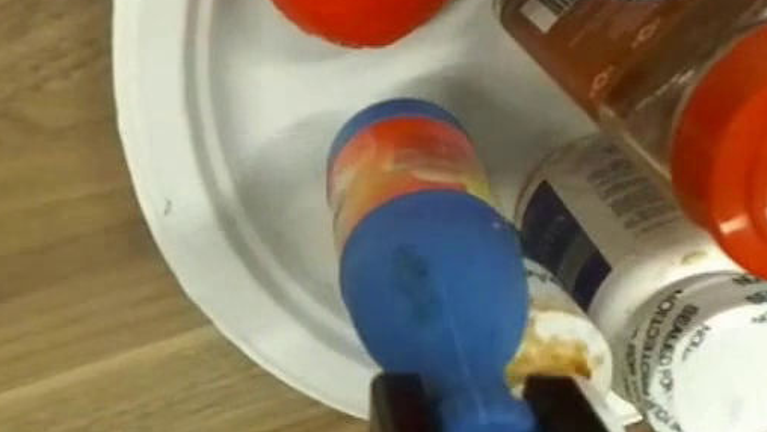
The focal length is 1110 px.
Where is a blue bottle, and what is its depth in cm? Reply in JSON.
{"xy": [431, 248], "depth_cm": 18.8}
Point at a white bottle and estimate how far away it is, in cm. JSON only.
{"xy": [719, 339], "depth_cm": 22.2}
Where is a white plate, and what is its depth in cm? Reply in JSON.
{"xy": [236, 92], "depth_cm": 26.5}
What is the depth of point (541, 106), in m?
0.282
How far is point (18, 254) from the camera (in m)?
0.288
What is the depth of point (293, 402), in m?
0.323
